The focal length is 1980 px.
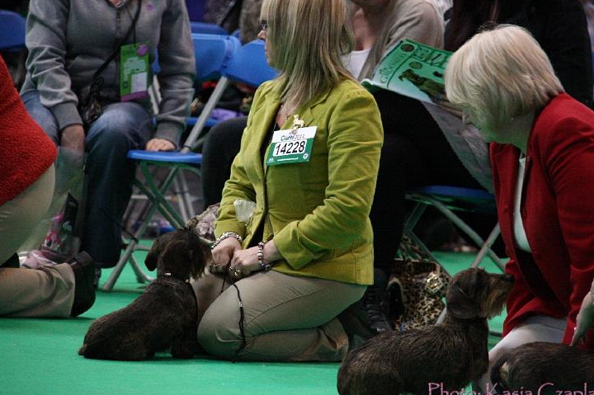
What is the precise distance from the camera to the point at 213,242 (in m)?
7.56

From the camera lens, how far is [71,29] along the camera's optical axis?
10.5 metres

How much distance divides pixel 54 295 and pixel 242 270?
1646 millimetres

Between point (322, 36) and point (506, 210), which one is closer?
point (506, 210)

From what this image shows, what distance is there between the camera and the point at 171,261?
6816 millimetres

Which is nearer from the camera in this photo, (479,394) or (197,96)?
(479,394)

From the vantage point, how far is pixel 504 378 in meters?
5.00

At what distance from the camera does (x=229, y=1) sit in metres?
17.9

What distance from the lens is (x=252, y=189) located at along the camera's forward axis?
24.9 feet

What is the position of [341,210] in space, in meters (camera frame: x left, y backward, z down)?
(-0.15, -6.65, 0.04)

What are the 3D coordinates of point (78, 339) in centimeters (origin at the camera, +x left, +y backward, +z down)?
(82, -749, 54)

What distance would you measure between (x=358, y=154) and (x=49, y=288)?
2.23 metres

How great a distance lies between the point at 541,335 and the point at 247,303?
152 cm

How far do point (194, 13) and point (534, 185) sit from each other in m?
13.1

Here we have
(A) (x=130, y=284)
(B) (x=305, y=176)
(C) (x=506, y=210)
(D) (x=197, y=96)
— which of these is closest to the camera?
(C) (x=506, y=210)

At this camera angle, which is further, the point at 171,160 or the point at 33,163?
the point at 171,160

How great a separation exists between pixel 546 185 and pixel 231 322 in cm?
190

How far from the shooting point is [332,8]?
6938 millimetres

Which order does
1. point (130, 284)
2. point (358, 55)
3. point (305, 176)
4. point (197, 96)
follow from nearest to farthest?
point (305, 176) → point (358, 55) → point (130, 284) → point (197, 96)

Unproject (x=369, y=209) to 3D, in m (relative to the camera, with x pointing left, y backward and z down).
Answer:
(-0.25, -6.80, 0.04)

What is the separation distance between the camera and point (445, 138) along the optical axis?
8.34 metres

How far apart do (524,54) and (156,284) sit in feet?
6.12

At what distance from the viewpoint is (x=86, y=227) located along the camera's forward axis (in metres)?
10.2
